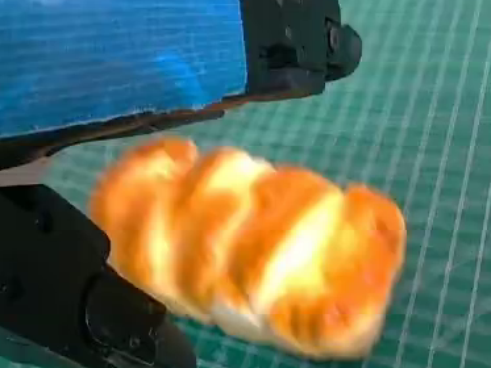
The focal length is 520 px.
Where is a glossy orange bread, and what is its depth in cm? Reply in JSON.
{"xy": [256, 247], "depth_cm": 15.5}
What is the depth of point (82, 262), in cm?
9.0
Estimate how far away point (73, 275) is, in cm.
8.7
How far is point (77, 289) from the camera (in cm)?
8.8
